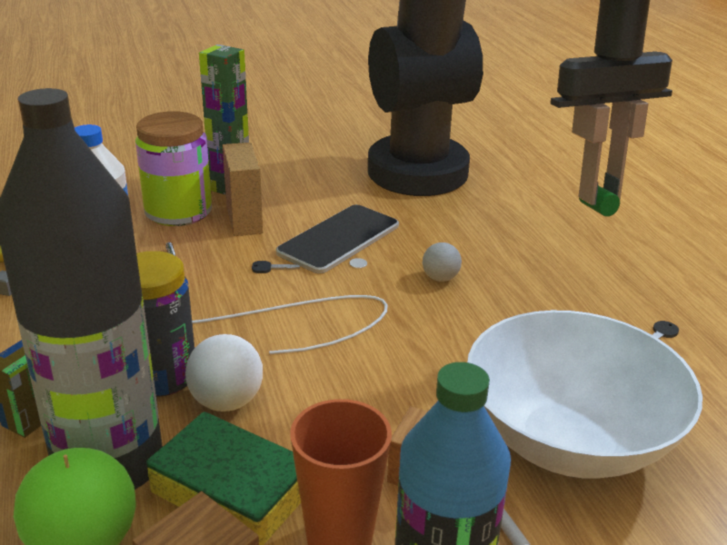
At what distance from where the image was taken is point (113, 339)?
60.5 cm

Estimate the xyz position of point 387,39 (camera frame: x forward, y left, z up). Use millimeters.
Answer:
(1054, -29, 284)

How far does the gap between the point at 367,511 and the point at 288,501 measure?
8.1cm

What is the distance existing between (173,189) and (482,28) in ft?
3.262

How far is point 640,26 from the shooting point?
71.5cm

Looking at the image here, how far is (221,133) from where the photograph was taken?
1072 millimetres

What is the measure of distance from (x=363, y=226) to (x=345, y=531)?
49.8 cm

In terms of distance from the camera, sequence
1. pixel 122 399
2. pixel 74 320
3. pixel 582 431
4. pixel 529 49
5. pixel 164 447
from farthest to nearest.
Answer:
pixel 529 49 → pixel 582 431 → pixel 164 447 → pixel 122 399 → pixel 74 320

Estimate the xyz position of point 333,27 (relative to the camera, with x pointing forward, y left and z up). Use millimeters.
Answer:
(1769, 60, 501)

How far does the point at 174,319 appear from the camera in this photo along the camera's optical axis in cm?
73.6

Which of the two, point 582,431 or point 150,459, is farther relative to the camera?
point 582,431

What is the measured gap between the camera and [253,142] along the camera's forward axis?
1.265 m

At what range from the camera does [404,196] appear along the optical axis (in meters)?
1.126

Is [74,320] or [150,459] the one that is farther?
[150,459]

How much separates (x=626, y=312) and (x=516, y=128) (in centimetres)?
50.0

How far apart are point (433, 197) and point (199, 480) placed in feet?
1.916

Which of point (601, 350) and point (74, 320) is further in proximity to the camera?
point (601, 350)

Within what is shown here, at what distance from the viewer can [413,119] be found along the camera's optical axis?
1.101 m

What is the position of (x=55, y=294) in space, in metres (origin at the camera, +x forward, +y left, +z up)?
(0.571, 0.203, -0.015)

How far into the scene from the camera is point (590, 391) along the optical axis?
2.559ft

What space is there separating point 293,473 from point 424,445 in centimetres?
17.6

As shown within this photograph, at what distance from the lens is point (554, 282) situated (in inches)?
37.66

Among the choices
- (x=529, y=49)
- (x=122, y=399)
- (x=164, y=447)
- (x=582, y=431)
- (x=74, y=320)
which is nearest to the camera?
(x=74, y=320)
